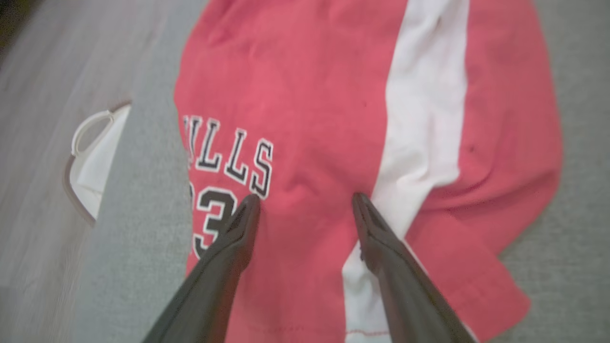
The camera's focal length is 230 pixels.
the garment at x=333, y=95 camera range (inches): 4.3
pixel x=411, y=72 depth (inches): 4.4
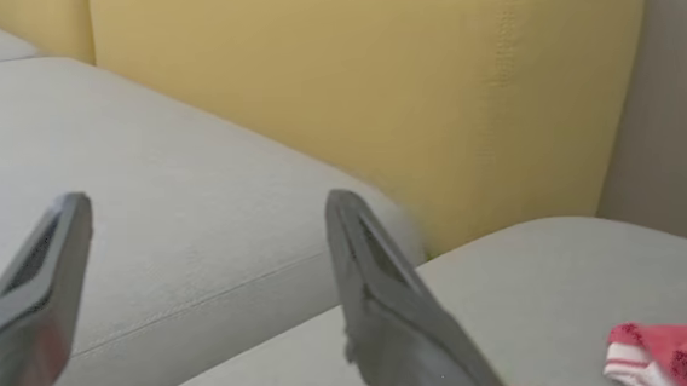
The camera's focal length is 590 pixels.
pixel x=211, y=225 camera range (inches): 22.9
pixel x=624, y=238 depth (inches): 24.2
